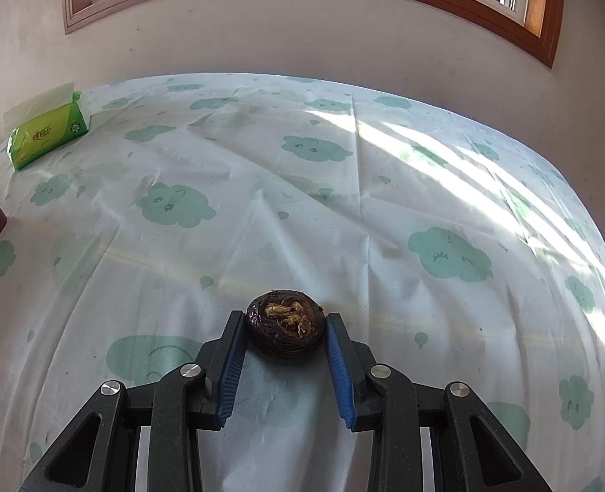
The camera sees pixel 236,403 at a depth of 10 centimeters.
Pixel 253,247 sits 16 centimeters from the camera.
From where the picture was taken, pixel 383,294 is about 14 centimeters away.
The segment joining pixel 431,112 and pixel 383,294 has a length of 38 centimeters.
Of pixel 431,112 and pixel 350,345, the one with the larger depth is pixel 431,112.
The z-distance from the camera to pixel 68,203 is 17 centimeters.
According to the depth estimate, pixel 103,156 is 22 centimeters from the camera.
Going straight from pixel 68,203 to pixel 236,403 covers 22 centimeters.
